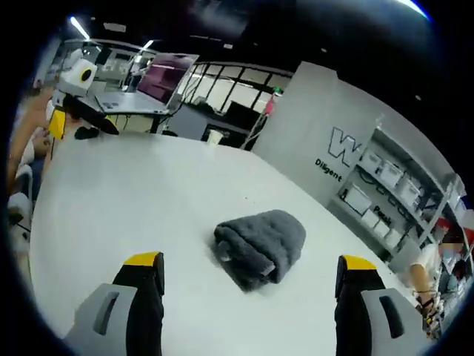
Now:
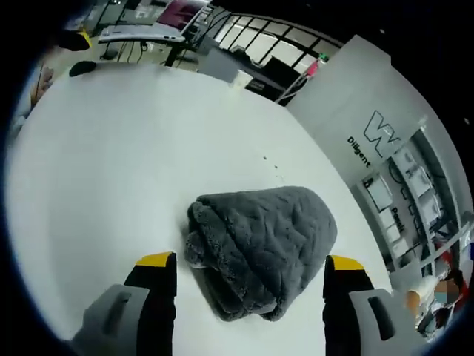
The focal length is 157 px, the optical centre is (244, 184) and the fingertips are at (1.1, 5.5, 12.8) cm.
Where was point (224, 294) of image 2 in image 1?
[244, 269]
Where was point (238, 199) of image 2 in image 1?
[240, 221]
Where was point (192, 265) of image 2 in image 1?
[224, 259]
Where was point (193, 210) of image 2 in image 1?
[218, 230]
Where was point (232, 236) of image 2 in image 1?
[243, 237]
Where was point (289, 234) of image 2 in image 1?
[271, 233]
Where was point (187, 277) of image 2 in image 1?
[219, 268]
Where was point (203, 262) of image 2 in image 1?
[230, 256]
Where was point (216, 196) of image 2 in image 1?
[228, 222]
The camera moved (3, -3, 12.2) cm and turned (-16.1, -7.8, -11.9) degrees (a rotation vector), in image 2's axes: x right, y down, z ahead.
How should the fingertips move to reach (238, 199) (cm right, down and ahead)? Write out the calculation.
Same point in image 1: (240, 221)
Lens distortion: small
With the camera's turn undone = (240, 221) rotated by (16.1, 7.8, 11.9) degrees = (258, 177)
Parallax in y = 177 - 199 = -22 px
Pixels from centre = 177 - 184 = -7 px
Depth = (focal length * move down - pixels from centre * move ahead) / parallax = (157 * (-3) - (-7) * 12.2) / (-22) = (-471 - (-85.4)) / (-22) = -385.6 / (-22) = 17.5 cm
Right of the camera = (x - centre x) * depth / focal length = (238 - 244) * 17.5 / 157 = -0.7 cm
Down from the camera = (y - centre y) * depth / focal length = (199 - 184) * 17.5 / 157 = 1.7 cm
From the fingertips = (right, down, depth) - fingertips = (-0.7, 1.7, 17.5) - (1.1, 5.5, 12.8) = (-1.8, -3.8, 4.7) cm
Is that point where the fingertips would close? no
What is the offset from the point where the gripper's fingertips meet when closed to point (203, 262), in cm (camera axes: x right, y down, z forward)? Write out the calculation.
Same point in image 1: (230, 256)
Lens distortion: significant, but it mostly cancels in the depth
With the camera's turn undone = (230, 256) rotated by (16.1, 7.8, 11.9) degrees = (243, 206)
Parallax in y = 206 - 262 = -56 px
Pixels from centre = 206 - 184 = 22 px
Depth = (focal length * move down - pixels from centre * move ahead) / parallax = (157 * (-3) - 22 * 12.2) / (-56) = (-471 - 268.4) / (-56) = -739.4 / (-56) = 13.2 cm
Right of the camera ~ -3.9 cm
Down from the camera ~ 7.3 cm
From the fingertips = (right, down, depth) - fingertips = (-3.9, 7.3, 13.2) - (1.1, 5.5, 12.8) = (-5.0, 1.8, 0.4) cm
Is that point where the fingertips would close? no
